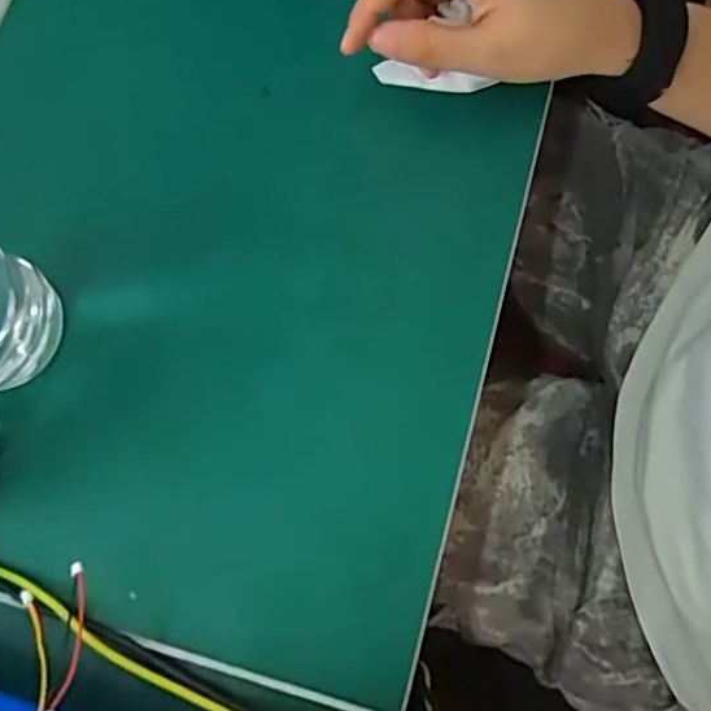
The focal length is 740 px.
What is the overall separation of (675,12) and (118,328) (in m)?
0.305

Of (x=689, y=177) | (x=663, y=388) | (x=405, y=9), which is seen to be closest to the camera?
(x=405, y=9)

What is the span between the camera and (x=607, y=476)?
46.8 cm

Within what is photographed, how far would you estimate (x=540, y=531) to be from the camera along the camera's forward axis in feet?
1.527

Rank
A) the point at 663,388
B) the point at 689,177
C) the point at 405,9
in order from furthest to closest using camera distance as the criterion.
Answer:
the point at 689,177 → the point at 663,388 → the point at 405,9

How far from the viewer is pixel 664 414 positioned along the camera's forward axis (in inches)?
16.85

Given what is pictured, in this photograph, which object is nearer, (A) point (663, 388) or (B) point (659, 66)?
(B) point (659, 66)

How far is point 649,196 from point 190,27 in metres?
0.318

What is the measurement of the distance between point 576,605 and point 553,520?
0.051 meters

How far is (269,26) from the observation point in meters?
0.398

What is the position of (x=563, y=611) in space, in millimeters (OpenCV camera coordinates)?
(129, 152, 470)

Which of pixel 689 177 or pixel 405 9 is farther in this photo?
pixel 689 177

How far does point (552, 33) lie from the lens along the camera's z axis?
1.005ft

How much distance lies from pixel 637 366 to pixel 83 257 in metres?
0.329

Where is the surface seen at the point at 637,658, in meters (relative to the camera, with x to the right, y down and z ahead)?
(0.169, 0.176, 0.459)

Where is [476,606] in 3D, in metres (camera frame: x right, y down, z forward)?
(0.077, 0.152, 0.482)

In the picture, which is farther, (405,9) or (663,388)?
(663,388)

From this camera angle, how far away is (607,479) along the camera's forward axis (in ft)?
1.531

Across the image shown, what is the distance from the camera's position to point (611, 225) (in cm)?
49.0

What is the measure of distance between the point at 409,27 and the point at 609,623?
36.5 centimetres

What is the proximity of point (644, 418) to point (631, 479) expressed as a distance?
0.123 feet

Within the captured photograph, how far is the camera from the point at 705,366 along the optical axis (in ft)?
1.353

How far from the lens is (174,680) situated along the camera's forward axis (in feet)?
1.091
